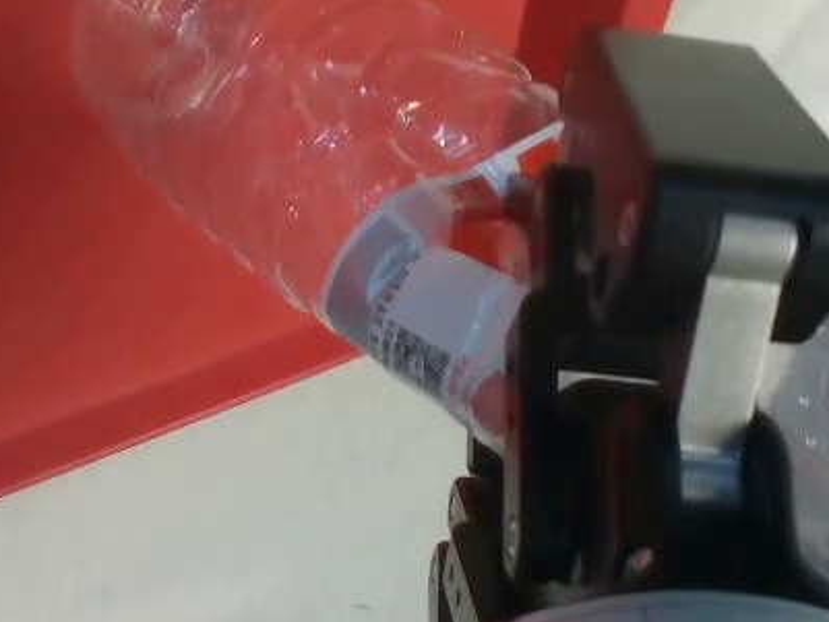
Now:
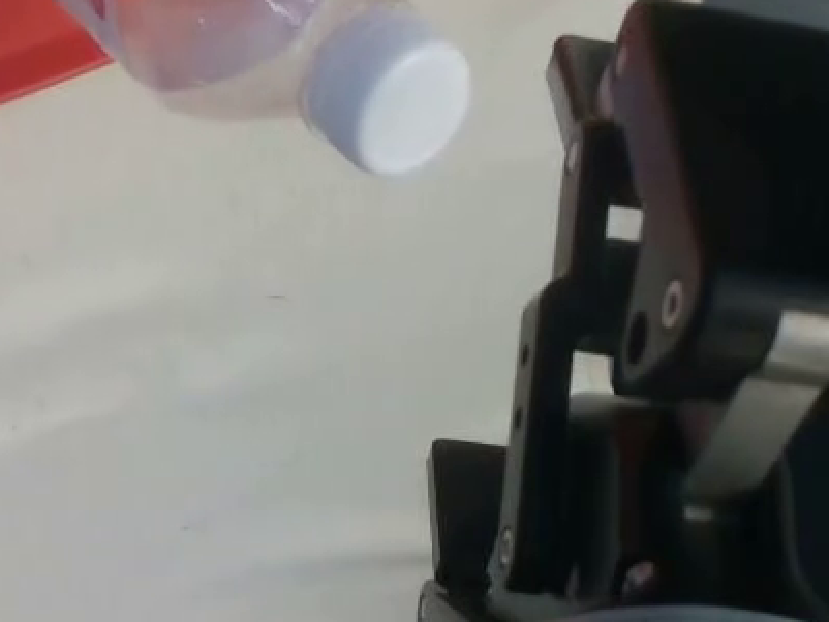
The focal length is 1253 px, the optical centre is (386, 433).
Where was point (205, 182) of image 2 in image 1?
[304, 496]
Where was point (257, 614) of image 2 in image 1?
out of view
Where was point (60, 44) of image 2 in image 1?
[191, 370]
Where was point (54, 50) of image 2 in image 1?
[184, 377]
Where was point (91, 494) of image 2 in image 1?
out of view
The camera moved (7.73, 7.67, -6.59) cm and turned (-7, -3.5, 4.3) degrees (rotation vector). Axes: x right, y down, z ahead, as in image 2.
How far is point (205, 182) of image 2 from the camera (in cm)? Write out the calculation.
In image 1: (304, 496)
Lens distortion: small
Corrected for the turn = (304, 496) rotated by (7, 3.5, -4.3) degrees = (380, 346)
Shift in x = 380 - 205 = 175 px
Pixels from centre = 380 - 386 = -6 px
Depth = (focal length · move right - pixels from centre · move ahead) / shift = (1253 · 7.73 - (-6) · (-6.59)) / 175 = (9685.69 - 39.54) / 175 = 9646.15 / 175 = 55.1 cm
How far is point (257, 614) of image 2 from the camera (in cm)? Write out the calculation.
In image 1: out of view, so can't triangulate
Depth by eye ≈ 83.3 cm
